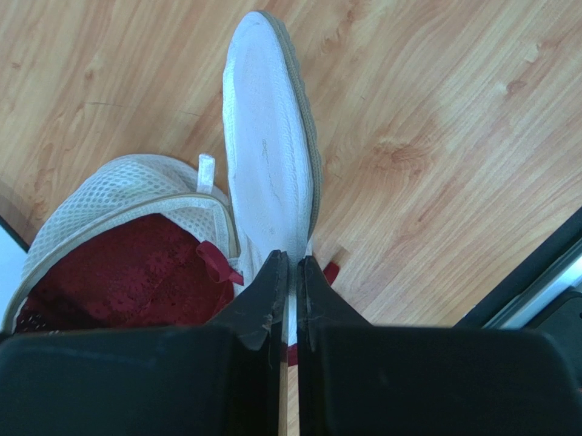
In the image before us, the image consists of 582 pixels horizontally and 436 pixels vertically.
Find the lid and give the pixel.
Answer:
(270,163)

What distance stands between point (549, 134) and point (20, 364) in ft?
0.976

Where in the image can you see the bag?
[122, 195]

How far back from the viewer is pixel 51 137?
0.370m

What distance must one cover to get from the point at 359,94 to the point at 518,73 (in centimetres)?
10.3

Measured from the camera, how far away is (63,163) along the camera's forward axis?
37.2 centimetres

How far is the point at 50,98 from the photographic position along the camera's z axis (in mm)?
360

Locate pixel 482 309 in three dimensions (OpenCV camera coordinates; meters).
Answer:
(0.145, 0.070, 0.293)

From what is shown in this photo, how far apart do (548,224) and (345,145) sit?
0.491 ft

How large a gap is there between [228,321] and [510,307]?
27.3 cm

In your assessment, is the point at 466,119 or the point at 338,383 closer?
the point at 338,383

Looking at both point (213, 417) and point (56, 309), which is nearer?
point (213, 417)

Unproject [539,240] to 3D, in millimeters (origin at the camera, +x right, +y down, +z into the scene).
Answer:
(172, 15, 266)

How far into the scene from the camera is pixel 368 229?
11.79 inches

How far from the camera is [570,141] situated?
0.814ft

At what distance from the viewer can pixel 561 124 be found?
0.248 m

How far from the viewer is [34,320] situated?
0.255 metres

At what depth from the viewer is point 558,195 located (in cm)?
25.7
